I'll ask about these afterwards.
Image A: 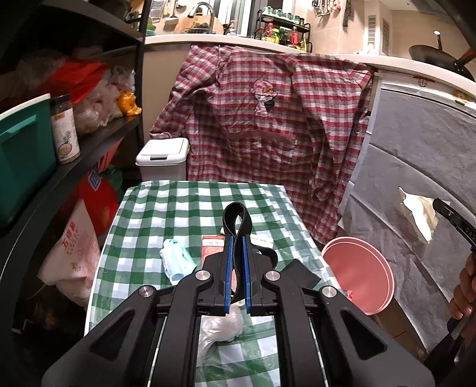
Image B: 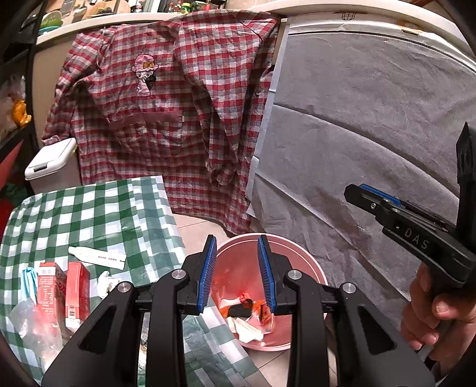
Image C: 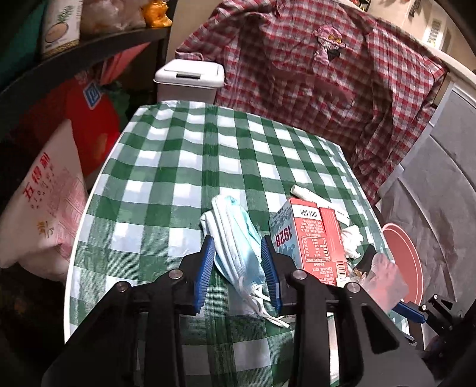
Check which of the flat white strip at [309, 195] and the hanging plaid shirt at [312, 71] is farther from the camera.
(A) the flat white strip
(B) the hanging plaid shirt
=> (B) the hanging plaid shirt
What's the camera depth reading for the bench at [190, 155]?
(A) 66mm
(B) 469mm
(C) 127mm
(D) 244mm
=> (D) 244mm
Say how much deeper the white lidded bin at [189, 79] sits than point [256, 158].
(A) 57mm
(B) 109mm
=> (B) 109mm
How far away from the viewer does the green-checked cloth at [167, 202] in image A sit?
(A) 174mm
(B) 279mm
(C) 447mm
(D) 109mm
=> (C) 447mm
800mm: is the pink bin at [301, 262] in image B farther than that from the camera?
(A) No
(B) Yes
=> (A) No
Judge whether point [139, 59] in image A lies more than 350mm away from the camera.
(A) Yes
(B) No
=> (A) Yes
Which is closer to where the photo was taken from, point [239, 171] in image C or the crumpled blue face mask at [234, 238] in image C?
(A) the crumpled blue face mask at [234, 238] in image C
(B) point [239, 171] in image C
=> (A) the crumpled blue face mask at [234, 238] in image C
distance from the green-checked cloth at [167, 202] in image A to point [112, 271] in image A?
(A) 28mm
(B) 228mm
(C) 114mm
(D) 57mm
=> (B) 228mm
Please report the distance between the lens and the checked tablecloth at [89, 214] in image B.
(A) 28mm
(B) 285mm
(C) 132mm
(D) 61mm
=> (B) 285mm
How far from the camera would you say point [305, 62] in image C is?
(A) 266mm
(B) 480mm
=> (B) 480mm
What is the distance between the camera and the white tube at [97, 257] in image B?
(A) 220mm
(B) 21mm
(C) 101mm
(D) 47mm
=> (A) 220mm
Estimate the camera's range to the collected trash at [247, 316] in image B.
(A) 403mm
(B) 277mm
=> (A) 403mm
